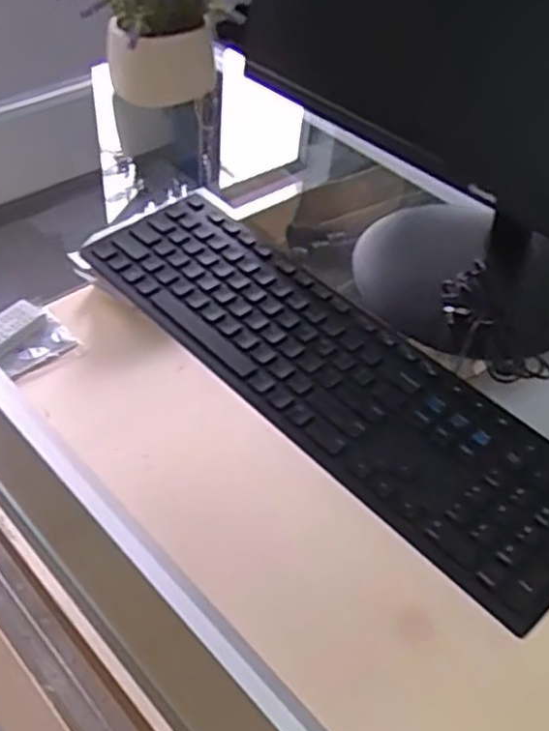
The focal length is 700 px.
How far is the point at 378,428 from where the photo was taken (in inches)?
18.65

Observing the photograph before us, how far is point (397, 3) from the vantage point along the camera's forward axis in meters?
0.90

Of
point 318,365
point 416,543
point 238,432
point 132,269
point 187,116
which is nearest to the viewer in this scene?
point 416,543

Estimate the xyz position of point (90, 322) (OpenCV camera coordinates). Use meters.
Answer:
(-0.262, -0.060, 1.004)

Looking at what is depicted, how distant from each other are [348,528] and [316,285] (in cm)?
30.6

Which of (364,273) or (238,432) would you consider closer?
(364,273)

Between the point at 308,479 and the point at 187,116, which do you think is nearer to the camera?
the point at 308,479

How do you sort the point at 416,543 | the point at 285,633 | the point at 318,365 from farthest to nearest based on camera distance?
the point at 285,633 > the point at 318,365 > the point at 416,543

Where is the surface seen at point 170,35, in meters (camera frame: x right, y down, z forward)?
(-0.116, -0.365, 0.810)

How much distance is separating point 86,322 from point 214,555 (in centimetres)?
41.1

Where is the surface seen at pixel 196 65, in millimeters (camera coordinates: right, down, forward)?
(-92, -350, 853)

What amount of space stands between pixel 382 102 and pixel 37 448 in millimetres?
778

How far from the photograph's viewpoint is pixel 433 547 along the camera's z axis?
41.8 cm

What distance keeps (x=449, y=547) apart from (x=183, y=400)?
0.52 meters

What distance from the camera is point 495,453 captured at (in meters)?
0.46

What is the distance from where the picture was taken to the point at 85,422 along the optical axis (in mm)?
859

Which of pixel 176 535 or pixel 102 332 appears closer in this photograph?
pixel 176 535

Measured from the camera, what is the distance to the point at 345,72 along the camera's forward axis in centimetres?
97.4

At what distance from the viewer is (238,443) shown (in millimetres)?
827

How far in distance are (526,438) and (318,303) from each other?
0.19 m

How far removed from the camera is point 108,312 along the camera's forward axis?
3.289 ft

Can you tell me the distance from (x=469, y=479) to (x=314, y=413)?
0.361 ft

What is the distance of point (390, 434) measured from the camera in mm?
470
